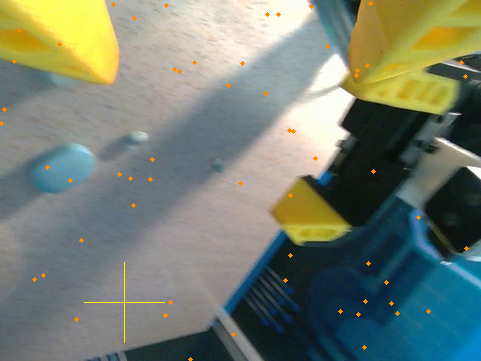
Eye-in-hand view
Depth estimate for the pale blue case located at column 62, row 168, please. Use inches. 11.5 inches
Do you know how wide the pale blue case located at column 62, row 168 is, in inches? 1.6 inches
